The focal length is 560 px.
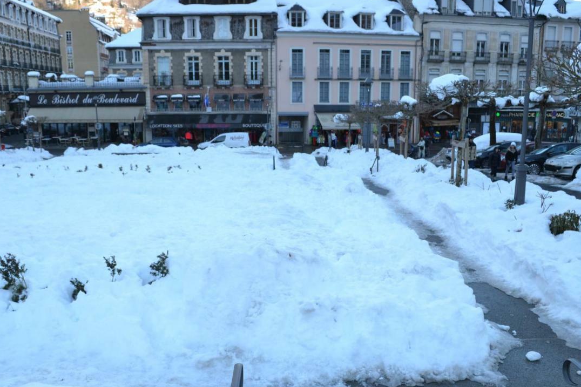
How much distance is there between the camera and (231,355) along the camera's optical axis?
637 cm

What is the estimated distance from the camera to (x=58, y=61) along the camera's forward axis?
75761 millimetres

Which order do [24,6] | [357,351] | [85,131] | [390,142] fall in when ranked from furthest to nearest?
[24,6], [85,131], [390,142], [357,351]

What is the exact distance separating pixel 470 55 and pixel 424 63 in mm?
4031

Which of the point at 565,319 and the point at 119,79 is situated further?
the point at 119,79

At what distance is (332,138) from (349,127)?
10.3 feet

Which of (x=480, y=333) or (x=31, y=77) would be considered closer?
(x=480, y=333)

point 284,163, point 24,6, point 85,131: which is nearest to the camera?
point 284,163

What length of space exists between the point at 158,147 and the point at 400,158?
15093mm

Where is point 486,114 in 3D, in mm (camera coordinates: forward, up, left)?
(47987, 6825, -16849)

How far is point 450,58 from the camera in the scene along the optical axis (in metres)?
45.8

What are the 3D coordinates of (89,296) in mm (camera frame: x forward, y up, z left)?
(7135, -1323, 2572)

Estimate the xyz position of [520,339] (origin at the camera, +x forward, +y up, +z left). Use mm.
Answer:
(7142, -1885, -2971)

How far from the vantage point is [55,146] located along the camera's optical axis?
4579 cm

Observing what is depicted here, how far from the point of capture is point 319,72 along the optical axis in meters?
45.2

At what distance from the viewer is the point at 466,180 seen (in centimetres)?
1641

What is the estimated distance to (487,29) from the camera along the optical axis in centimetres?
4623

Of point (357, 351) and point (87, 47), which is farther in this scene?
point (87, 47)

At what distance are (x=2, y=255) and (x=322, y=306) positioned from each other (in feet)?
16.6

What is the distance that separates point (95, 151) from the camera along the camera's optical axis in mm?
32799

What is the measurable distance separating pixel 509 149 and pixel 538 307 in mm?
13168

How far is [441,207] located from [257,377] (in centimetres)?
939

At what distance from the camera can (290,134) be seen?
4662 cm
